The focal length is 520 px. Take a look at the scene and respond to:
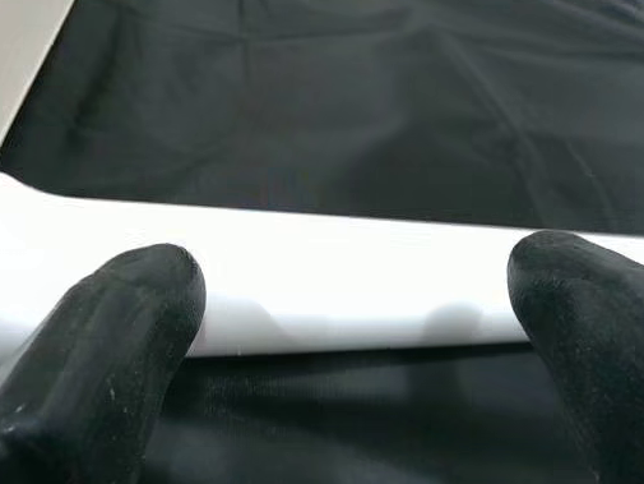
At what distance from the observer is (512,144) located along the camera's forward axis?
0.844ft

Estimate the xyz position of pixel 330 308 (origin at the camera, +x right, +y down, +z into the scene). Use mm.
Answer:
(2, 16, 124)

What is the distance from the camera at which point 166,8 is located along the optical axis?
0.327 meters

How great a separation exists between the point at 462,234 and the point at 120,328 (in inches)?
3.89

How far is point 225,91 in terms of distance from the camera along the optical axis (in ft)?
0.824

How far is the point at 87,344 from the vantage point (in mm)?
64

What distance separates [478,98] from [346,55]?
84 millimetres

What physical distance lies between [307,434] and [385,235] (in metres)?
0.053

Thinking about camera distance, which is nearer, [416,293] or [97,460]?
[97,460]

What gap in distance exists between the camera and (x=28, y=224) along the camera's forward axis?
10.2 cm

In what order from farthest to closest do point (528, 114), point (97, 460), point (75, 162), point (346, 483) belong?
point (528, 114) > point (75, 162) > point (346, 483) > point (97, 460)

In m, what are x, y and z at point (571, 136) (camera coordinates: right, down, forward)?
(0.136, -0.058, 0.280)

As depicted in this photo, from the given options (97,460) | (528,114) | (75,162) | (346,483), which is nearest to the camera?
(97,460)

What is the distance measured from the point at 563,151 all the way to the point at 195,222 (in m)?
0.215

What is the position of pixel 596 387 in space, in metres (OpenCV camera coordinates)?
(0.039, 0.021, 0.075)

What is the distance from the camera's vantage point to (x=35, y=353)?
0.201 feet

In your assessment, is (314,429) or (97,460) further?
(314,429)

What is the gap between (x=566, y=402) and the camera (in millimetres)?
84

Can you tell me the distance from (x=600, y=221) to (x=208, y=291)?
0.582ft

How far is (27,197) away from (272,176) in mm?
103

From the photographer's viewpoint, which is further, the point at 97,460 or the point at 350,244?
the point at 350,244

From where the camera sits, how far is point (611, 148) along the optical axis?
0.277 metres

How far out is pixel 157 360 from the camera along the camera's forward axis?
7.7 centimetres
